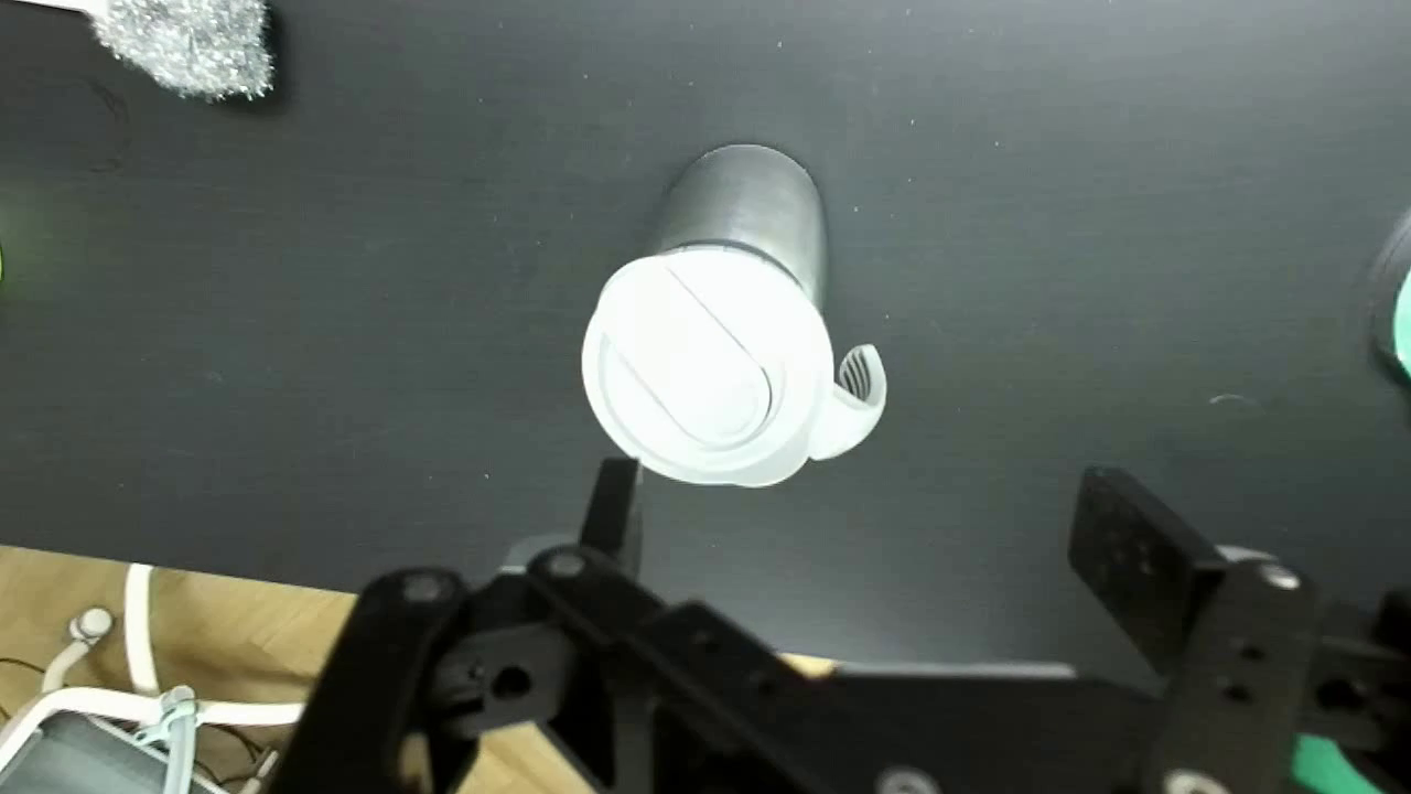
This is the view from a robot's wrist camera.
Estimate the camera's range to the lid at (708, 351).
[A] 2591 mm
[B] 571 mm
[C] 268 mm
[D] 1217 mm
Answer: [C] 268 mm
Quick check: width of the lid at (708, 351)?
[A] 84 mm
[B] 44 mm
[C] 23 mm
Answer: [A] 84 mm
